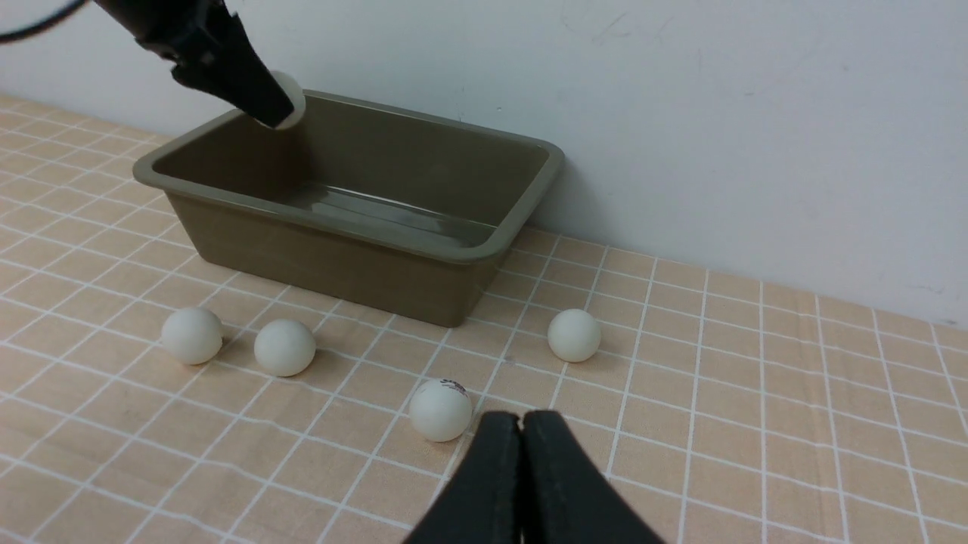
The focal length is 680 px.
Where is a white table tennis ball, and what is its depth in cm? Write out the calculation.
Position in the image: (572, 329)
Edges: (547, 335), (600, 335)
Size in pixels = 600 - 547 = 53 px
Physical size ≈ 3.9 cm
Depth = focal length * physical size / size in pixels = 680 * 3.9 / 53 = 50.0 cm
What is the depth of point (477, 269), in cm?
49.4
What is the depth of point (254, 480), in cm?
41.1
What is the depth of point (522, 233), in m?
0.69
